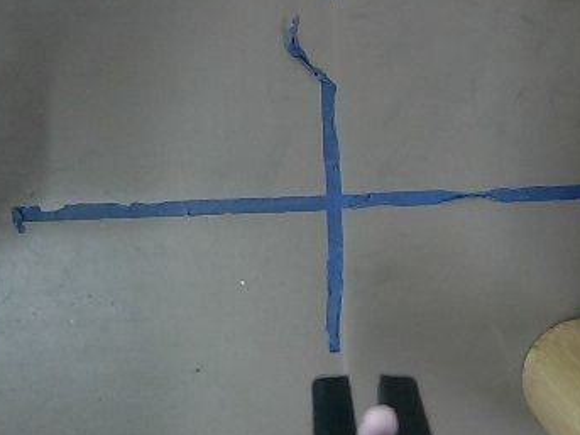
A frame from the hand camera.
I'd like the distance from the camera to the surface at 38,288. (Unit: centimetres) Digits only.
51.9
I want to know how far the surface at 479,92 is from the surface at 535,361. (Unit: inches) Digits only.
7.1
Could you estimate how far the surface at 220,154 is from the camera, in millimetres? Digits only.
503
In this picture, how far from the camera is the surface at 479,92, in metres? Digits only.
0.496
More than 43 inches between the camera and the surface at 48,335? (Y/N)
N
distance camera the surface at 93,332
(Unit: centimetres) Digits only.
52.5
